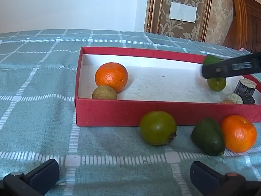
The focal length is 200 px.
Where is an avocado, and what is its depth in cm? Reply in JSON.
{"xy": [208, 136], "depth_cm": 17.9}
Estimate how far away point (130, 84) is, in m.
0.297
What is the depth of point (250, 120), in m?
0.240
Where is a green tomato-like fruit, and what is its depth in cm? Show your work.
Pixel: (157, 128)
Endpoints: (139, 128), (176, 128)
Span in the image = 176 - 139 = 37 px
Physical span ≈ 3.5 cm
Distance = focal length · physical span / span in the image = 200 · 3.5 / 37 = 18.9 cm
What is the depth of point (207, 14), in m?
0.958
